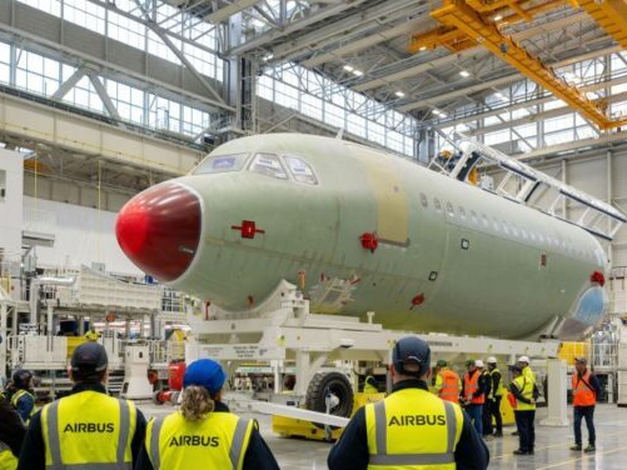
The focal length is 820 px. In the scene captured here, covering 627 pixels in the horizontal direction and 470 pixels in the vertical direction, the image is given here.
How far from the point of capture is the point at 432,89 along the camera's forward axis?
45.7 metres

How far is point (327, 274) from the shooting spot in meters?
13.4

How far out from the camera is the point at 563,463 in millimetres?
12948

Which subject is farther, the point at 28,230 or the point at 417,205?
the point at 28,230

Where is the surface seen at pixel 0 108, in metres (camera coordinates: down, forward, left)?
(-4.99, 32.01, 12.28)

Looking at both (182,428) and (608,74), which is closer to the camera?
(182,428)

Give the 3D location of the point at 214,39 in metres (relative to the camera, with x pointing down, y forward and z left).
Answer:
(-9.61, 40.22, 4.85)

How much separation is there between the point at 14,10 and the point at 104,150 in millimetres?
6725

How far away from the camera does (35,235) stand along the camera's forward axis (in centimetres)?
3493

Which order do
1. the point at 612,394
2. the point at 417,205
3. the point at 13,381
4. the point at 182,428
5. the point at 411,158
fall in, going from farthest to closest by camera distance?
1. the point at 411,158
2. the point at 612,394
3. the point at 417,205
4. the point at 13,381
5. the point at 182,428

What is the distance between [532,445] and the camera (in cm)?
1411

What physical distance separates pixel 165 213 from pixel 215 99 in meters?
29.2

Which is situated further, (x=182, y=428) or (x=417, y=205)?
(x=417, y=205)

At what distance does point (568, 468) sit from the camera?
12.4m

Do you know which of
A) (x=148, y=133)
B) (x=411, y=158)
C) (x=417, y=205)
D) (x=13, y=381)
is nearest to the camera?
(x=13, y=381)

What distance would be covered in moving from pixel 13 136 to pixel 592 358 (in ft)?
82.0

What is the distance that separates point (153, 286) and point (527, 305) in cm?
1749

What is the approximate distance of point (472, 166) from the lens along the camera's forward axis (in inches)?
894

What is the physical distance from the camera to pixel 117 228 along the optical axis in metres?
12.2

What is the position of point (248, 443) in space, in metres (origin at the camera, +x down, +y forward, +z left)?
(1.04, 4.08, 0.32)

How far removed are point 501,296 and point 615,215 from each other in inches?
589

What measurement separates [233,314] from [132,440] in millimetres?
8924

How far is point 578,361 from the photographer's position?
14.1m
